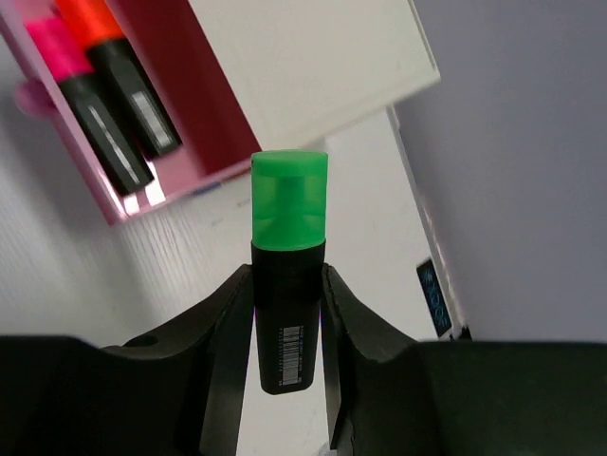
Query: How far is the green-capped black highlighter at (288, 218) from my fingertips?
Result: 3 cm
